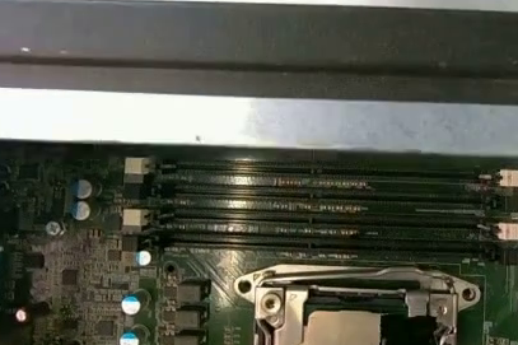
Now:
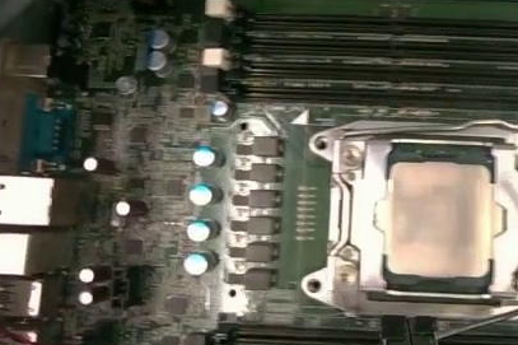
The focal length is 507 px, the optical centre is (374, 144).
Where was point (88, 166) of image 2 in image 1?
[20, 316]
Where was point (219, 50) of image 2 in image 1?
[138, 210]
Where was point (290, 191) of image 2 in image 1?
[216, 331]
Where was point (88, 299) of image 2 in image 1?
out of view
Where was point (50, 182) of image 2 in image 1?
out of view
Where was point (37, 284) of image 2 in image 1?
out of view
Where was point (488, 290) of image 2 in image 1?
out of view
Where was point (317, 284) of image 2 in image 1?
out of view
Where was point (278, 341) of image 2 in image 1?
out of view
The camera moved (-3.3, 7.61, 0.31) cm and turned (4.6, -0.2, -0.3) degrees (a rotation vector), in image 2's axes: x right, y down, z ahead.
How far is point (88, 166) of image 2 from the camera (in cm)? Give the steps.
Same point in image 1: (20, 316)
Lens distortion: too large to triangulate
Depth: about 19.1 cm
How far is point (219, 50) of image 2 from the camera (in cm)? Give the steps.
Same point in image 1: (138, 210)
Lens distortion: small
Corrected for the turn = (138, 210) rotated by (-4.6, 0.2, 0.3) degrees = (136, 251)
Shift in y = 251 - 50 = 201 px
Pixels from centre = 251 - 144 = 107 px
Depth = (focal length * move down - pixels from centre * move ahead) / shift = (507 * 7.61 - 107 * 0.31) / 201 = (3858.27 - 33.17) / 201 = 3825.1 / 201 = 19.0 cm
